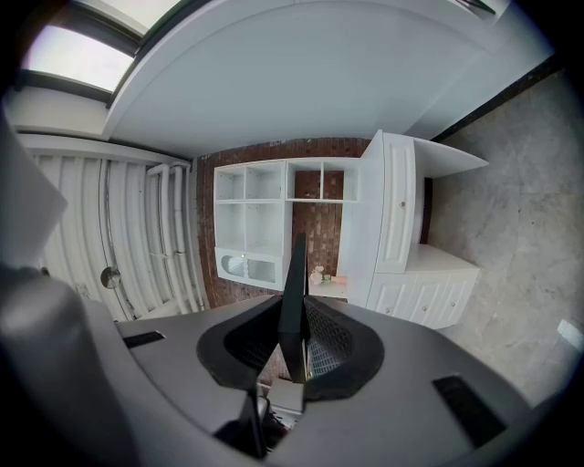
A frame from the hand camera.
Of the spot at column 407, row 274 and the spot at column 167, row 211, the camera is farther from the spot at column 167, row 211.
The z-distance from the camera to the spot at column 355, row 154 is 1.097 metres.
The image puts the spot at column 377, row 179 at a depth of 0.553 metres.
The distance from the spot at column 377, row 179 to the spot at column 280, row 108 is 0.809 metres.
From the camera's viewpoint, the farther of the spot at column 280, row 108 and the spot at column 204, row 283 is the spot at column 204, row 283.
